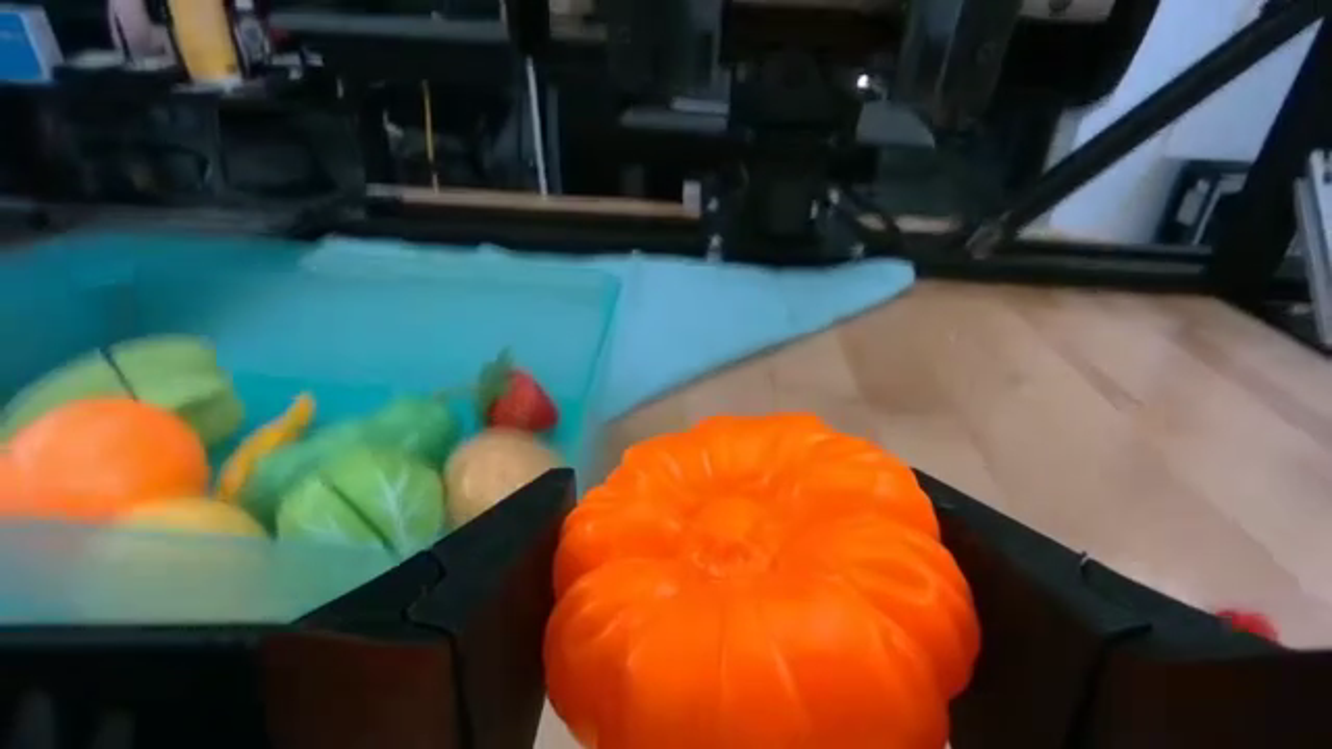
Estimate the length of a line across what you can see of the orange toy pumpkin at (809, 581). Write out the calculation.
Physical span ≈ 4.6 cm
Edge pixels: (556, 581), (964, 581)
Span in pixels = 964 - 556 = 408 px
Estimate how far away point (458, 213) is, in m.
0.56
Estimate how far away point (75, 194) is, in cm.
303.4
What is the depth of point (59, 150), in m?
2.96
